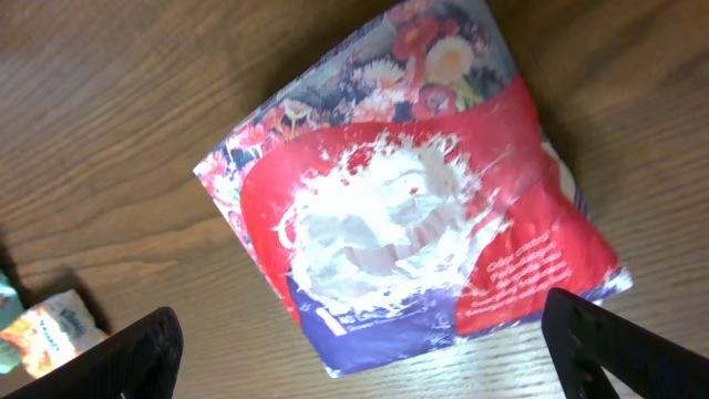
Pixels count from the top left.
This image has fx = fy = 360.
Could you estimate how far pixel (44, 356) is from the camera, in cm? Close to 27.4 centimetres.
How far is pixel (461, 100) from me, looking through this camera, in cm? I'd estimate 11.9 centimetres.
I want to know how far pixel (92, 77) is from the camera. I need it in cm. 21.7 centimetres or so.
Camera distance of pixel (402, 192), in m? Close to 0.127 metres.
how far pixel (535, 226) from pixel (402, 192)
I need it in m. Best guess: 0.048 metres.
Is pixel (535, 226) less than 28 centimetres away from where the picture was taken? Yes.
